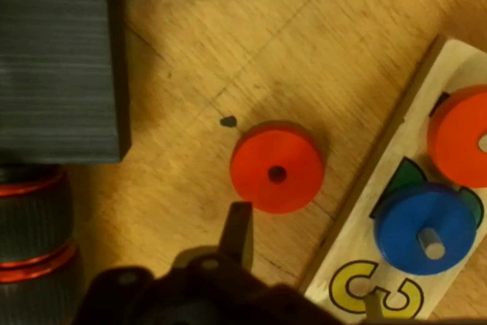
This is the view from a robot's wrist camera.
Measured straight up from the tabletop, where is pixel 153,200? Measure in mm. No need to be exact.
0
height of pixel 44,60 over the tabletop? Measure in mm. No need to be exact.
36
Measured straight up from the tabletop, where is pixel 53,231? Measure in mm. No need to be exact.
39
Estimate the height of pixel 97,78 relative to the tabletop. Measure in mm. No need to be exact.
34
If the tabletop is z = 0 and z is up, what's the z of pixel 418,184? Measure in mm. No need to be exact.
15
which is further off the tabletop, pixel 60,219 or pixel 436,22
pixel 60,219
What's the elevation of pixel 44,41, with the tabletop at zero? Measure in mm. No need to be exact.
36
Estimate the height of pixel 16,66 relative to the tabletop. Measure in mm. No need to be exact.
37
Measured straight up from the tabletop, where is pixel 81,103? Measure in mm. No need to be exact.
35
